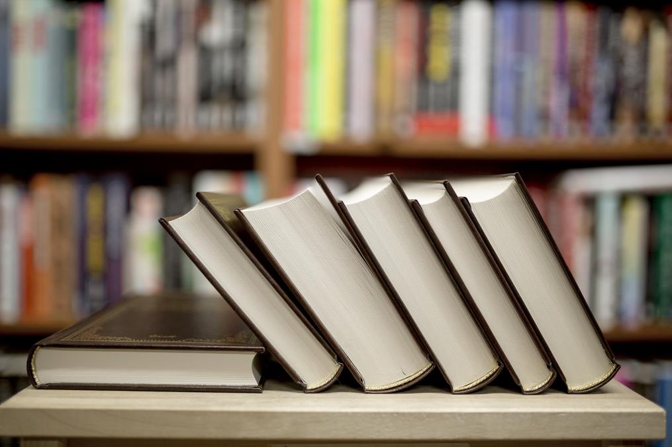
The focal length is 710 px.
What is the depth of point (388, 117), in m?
0.959
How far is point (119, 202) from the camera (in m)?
0.988
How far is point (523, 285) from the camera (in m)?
0.495
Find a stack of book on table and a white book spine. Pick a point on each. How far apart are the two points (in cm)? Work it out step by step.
Stack of book on table: pixel (351, 299), depth: about 49.8 cm
White book spine: pixel (607, 258), depth: about 96.5 cm
Offset in the image plane: about 35.9 cm
Depth offset = 96.5 - 49.8 = 46.7 cm
Total distance = sqrt(offset in the image plane^2 + depth offset^2) = sqrt(35.9^2 + 46.7^2) = 58.9 cm
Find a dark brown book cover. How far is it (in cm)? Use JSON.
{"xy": [154, 333], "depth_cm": 52.2}
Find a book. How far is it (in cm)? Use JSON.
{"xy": [152, 349], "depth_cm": 49.2}
